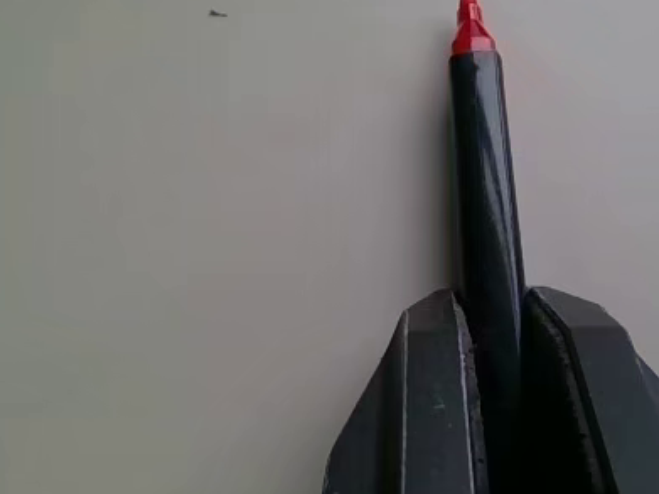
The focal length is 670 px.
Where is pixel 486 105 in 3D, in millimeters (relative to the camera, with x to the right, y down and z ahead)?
(26, -23, 107)

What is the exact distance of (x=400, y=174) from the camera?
0.403 feet

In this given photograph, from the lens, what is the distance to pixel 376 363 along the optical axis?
11.0cm

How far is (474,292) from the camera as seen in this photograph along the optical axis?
0.311 feet

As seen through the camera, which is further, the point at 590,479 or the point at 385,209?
the point at 385,209

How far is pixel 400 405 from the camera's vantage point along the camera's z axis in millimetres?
67

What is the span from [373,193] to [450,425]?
0.064 m

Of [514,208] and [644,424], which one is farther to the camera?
[514,208]

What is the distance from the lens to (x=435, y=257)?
116mm

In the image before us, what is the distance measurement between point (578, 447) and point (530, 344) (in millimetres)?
23

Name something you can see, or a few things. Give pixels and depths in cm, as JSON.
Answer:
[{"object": "marker", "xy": [484, 166], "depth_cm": 10.2}]

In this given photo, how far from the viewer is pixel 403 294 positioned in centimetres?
11.4

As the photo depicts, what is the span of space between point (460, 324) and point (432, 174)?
0.049 metres

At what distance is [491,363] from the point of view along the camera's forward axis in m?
0.089

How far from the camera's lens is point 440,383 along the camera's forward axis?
69 mm

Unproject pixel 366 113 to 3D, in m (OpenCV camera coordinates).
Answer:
(0.007, -0.025, 0.129)
